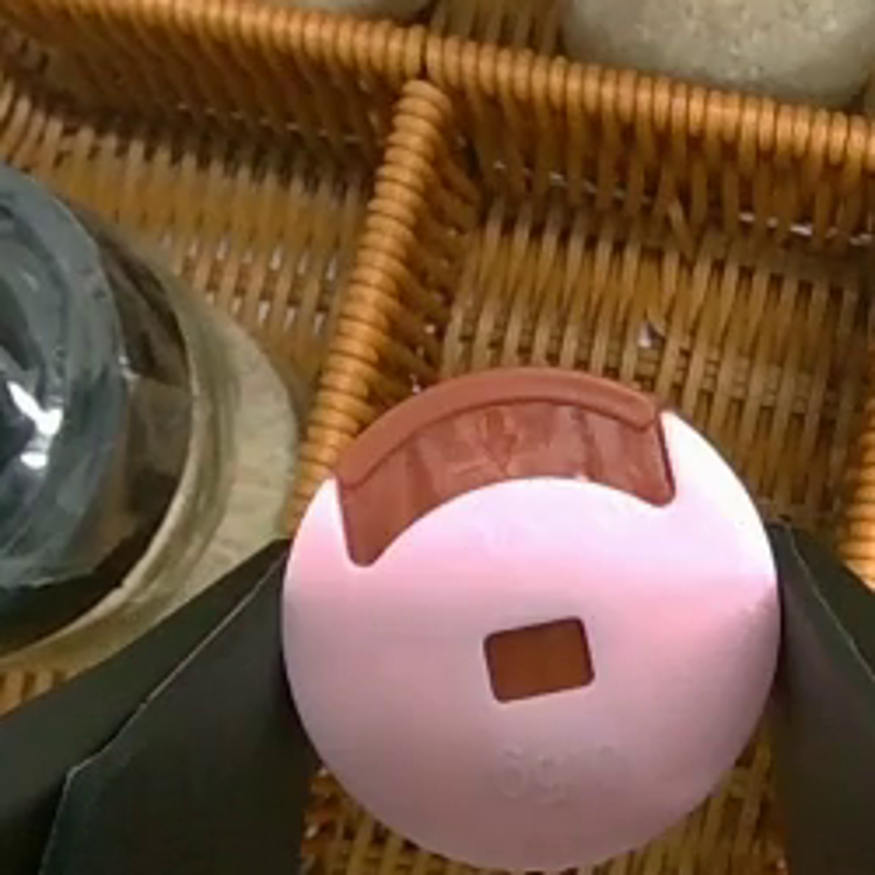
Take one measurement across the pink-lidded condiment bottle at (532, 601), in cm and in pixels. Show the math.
Actual span ≈ 4.6 cm
Edge pixels: (532, 372), (532, 869)
Span in the image = 869 - 372 = 497 px
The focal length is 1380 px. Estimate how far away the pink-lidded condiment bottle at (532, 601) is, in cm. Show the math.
Depth = focal length * actual span / span in the image = 1380 * 4.6 / 497 = 12.8 cm
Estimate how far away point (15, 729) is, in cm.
9.4
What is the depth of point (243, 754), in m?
0.107
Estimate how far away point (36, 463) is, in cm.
15.4
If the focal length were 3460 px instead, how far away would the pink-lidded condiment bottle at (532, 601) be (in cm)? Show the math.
Depth = focal length * actual span / span in the image = 3460 * 4.6 / 497 = 32.0 cm
